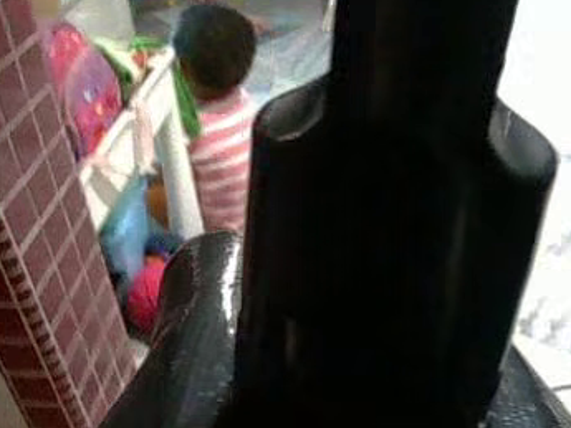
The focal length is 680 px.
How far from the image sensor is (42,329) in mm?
640

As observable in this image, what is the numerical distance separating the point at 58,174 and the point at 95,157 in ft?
0.64

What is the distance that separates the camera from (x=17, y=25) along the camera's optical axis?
1.980 ft

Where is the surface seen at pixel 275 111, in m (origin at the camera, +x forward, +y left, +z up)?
(0.067, 0.001, 0.010)

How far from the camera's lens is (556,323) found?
109.6 centimetres

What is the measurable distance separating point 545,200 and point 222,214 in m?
1.25

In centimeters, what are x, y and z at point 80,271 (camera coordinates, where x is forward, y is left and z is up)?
(71.9, 22.1, -6.3)

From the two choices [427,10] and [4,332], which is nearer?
[427,10]

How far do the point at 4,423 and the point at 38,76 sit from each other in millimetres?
392

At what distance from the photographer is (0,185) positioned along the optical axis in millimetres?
569

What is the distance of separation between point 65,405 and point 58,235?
18.6 centimetres

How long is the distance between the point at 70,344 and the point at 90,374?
6.7 cm

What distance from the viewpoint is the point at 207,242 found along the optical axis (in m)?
0.09

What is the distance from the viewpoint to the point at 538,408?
0.07 metres

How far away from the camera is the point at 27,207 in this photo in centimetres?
61.3

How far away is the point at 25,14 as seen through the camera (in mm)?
620

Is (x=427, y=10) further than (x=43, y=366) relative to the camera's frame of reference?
No

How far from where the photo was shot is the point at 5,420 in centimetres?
73.9

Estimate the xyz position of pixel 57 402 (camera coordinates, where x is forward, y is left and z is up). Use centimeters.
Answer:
(69.7, 24.3, -20.0)
